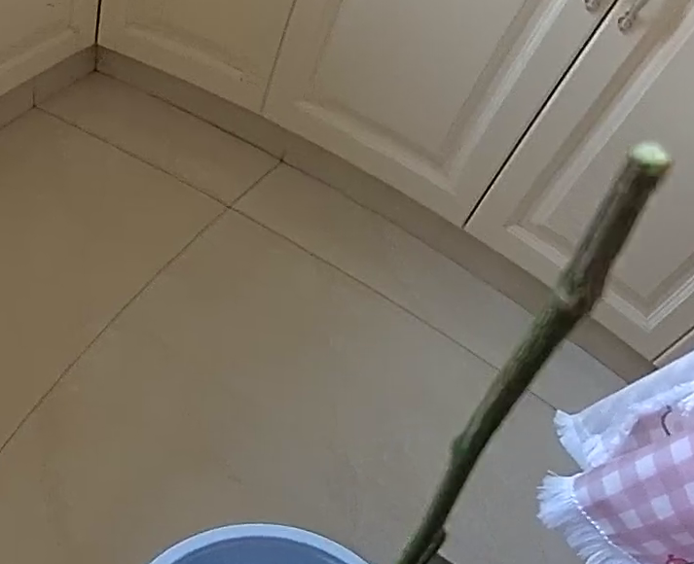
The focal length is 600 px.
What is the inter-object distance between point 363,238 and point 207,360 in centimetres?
36.9

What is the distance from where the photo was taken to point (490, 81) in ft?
2.715

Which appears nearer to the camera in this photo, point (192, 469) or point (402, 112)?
point (192, 469)

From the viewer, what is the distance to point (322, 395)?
82.0 cm

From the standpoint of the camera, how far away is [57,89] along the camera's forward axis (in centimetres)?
107.8

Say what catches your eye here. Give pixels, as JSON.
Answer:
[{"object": "green flower stem", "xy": [532, 361]}]

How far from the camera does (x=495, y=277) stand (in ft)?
3.402

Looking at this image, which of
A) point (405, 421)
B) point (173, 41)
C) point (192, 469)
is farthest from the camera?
point (173, 41)

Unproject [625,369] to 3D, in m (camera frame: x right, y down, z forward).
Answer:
(0.506, 0.140, 1.006)

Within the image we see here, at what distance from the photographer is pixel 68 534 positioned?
0.597 meters

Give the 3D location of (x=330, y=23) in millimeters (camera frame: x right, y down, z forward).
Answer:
(-30, -410, 883)

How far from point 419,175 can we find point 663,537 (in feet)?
2.559

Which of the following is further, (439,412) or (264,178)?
(264,178)

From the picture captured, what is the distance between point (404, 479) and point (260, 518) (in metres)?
0.207

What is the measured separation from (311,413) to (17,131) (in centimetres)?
77.3

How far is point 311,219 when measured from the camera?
103.5 centimetres

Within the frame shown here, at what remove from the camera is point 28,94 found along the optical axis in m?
1.000

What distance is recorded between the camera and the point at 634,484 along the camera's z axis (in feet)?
0.942
